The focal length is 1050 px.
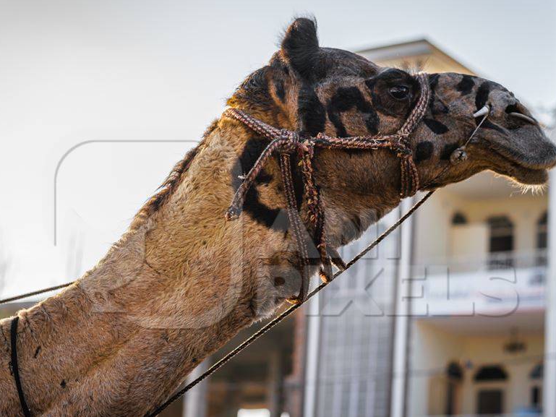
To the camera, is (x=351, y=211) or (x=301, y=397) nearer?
(x=351, y=211)

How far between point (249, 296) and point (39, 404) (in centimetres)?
92

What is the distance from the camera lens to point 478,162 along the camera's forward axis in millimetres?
4425

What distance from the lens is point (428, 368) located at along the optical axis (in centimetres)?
3237

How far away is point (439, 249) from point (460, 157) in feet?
101

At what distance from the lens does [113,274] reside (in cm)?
426

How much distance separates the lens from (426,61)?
6.04 m

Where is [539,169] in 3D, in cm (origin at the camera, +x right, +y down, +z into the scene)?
(108, -16, 437)

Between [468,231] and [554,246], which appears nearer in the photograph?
[554,246]

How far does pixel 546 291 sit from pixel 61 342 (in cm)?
2601

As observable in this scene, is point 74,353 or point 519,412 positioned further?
point 519,412

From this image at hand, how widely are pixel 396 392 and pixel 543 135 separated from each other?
2729cm

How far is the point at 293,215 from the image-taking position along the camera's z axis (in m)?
4.25

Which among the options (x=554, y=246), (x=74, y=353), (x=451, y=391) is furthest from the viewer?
(x=451, y=391)

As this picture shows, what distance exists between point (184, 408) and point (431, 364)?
985 cm

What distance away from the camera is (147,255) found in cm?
428

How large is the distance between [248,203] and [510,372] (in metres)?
30.5

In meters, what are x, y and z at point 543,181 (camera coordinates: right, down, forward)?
(1.13, -0.12, 4.48)

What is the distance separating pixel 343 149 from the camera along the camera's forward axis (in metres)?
4.31

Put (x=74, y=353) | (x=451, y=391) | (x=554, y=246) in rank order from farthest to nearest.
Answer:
(x=451, y=391)
(x=554, y=246)
(x=74, y=353)

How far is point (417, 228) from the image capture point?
1321 inches

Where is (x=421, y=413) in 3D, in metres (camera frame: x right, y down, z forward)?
(4.31, 6.15, 31.43)

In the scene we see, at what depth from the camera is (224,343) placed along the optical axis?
4371 mm
